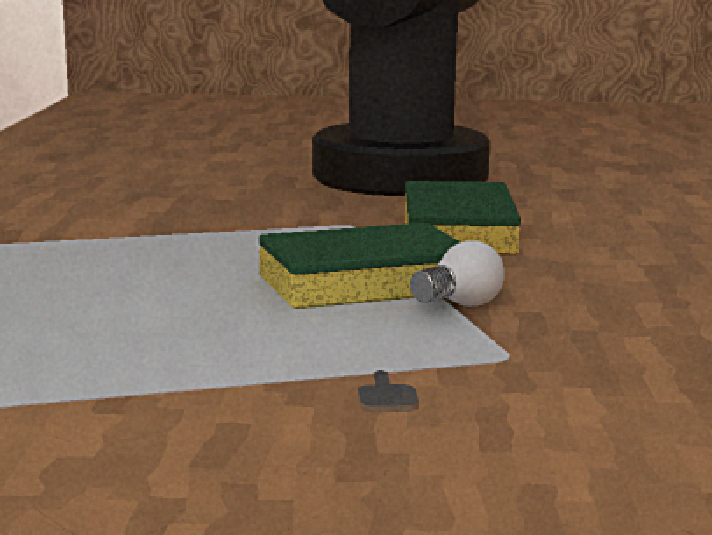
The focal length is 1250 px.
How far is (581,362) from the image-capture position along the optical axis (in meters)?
0.575

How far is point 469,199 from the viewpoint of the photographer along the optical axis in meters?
0.797

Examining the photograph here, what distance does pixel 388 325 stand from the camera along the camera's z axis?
623 mm

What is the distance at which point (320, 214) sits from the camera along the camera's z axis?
856 mm

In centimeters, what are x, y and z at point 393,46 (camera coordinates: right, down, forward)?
(2.7, -15.9, 91.2)

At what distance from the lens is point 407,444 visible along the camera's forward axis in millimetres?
482

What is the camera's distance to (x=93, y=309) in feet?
2.107

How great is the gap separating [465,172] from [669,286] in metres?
0.259

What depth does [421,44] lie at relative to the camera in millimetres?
913

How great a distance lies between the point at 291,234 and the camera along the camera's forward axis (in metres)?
0.699

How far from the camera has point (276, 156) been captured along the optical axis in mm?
1060

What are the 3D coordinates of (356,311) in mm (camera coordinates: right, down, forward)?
(1, 23, 644)

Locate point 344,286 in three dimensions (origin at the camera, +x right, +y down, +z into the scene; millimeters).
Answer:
(-6, 10, 650)
